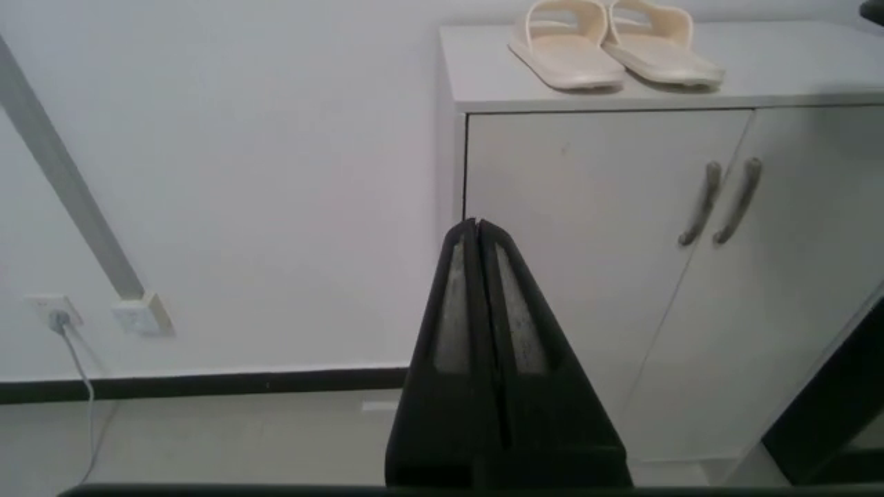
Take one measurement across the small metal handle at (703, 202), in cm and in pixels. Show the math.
Actual span ≈ 9.3 cm
Edge pixels: (687, 245), (718, 165)
Apparent span = √((718 − 687)² + (245 − 165)²) = 86 px
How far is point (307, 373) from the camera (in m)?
1.022
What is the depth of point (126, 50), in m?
0.621
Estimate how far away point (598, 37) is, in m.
0.471
